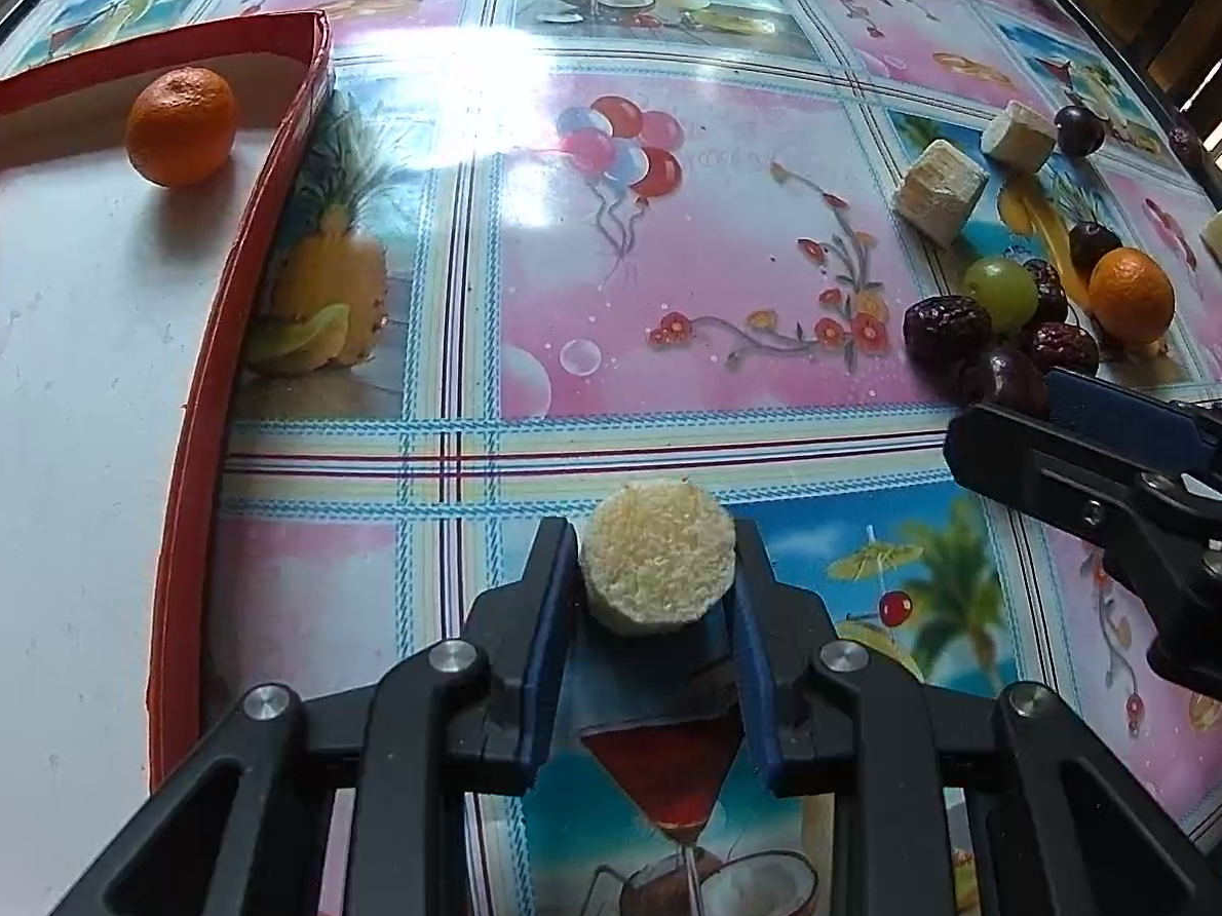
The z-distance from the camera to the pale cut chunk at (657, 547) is 0.105 m.
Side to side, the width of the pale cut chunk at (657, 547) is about 0.027 m.
